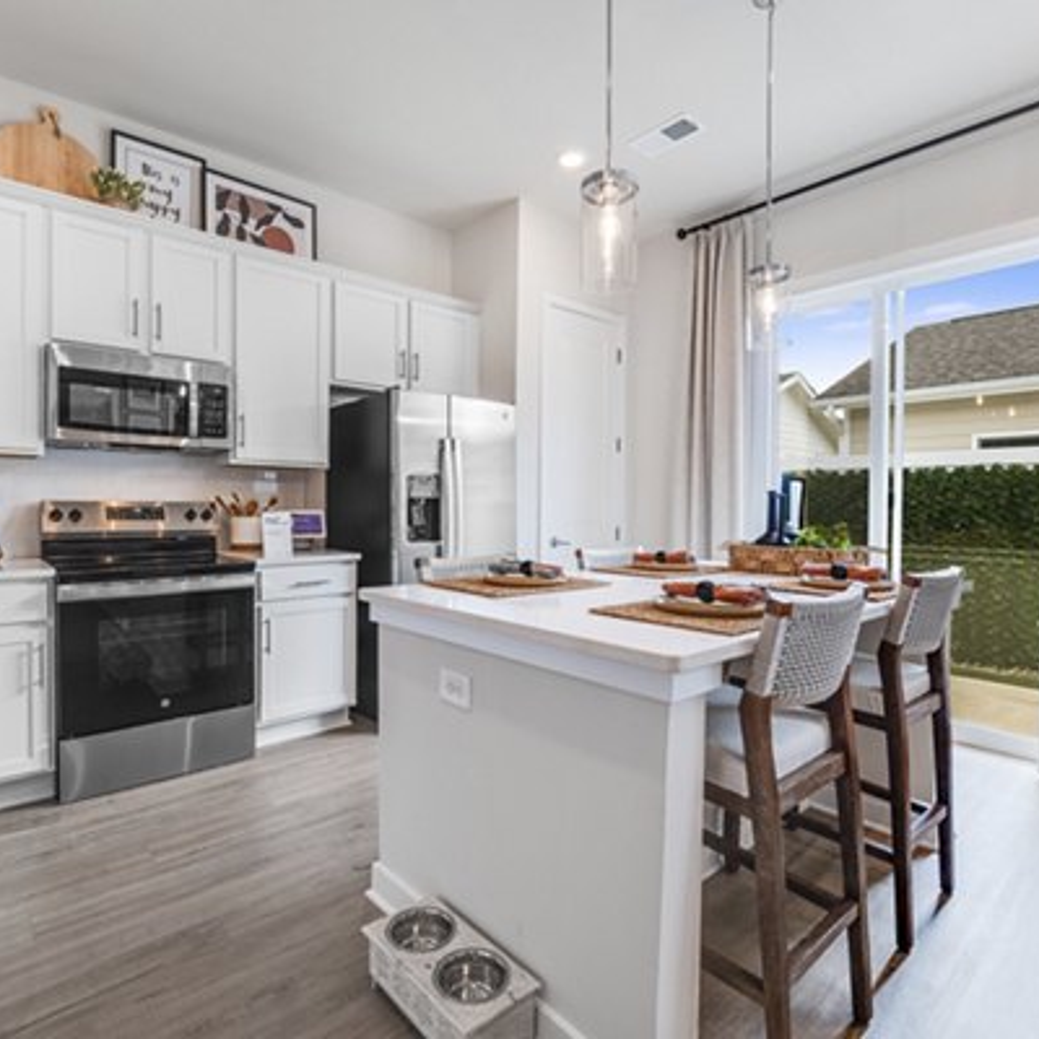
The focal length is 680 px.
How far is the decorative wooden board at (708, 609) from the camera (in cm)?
162.6
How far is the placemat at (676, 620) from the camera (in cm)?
154.3
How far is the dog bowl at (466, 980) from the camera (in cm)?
154.2
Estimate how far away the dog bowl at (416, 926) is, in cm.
170.1
